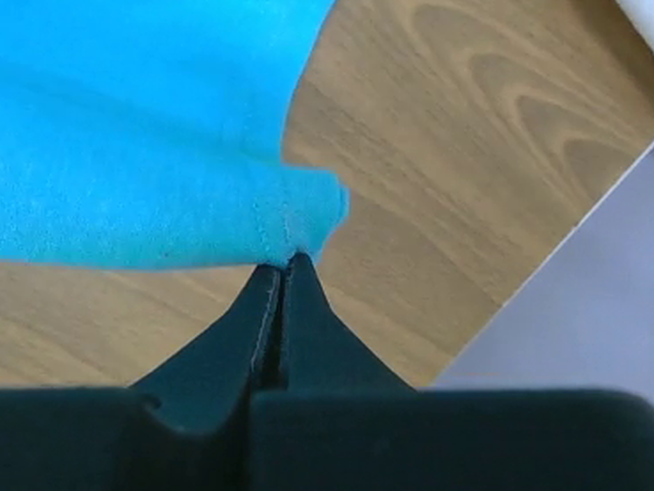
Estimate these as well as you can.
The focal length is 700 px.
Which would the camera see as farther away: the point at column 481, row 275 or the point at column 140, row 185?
point at column 481, row 275
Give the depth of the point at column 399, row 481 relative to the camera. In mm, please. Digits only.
32
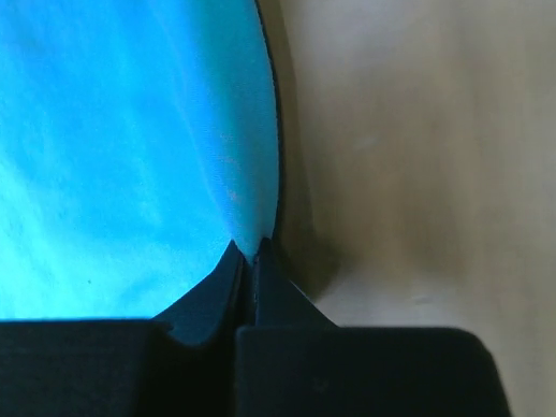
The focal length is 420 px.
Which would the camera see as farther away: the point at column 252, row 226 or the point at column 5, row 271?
point at column 5, row 271
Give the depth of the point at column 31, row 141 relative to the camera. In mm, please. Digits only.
197
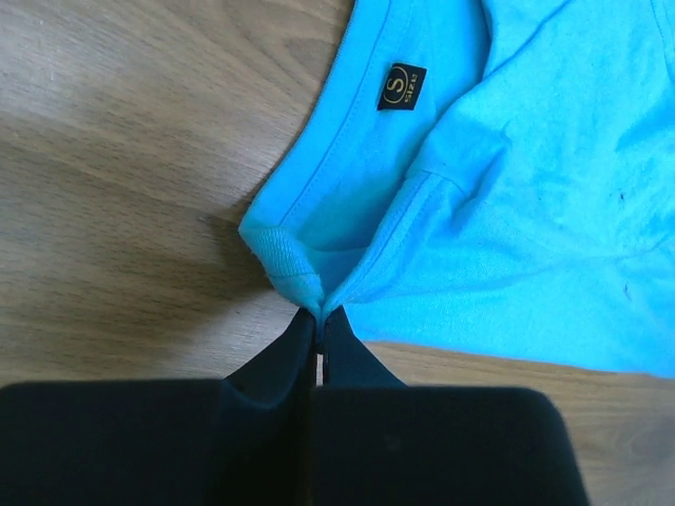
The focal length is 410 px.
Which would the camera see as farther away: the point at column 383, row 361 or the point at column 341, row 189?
point at column 383, row 361
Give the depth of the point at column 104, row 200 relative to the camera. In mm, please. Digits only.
126
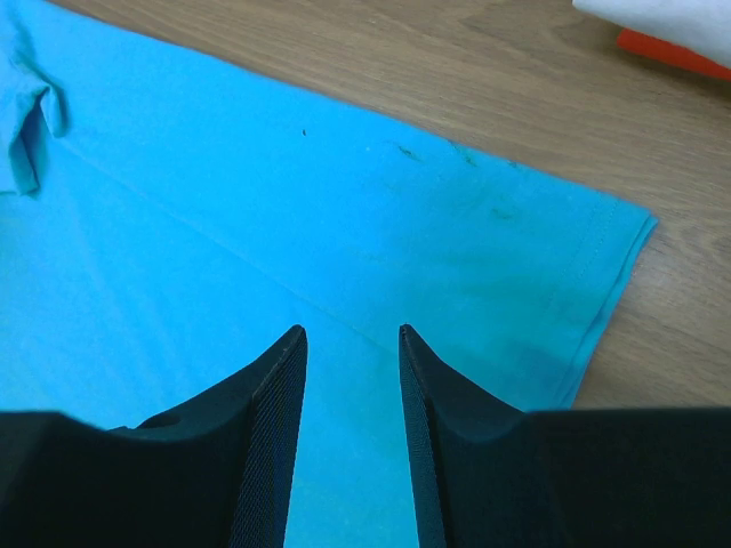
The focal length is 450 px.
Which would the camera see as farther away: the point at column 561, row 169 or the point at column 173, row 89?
point at column 173, row 89
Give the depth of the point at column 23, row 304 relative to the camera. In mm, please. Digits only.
346
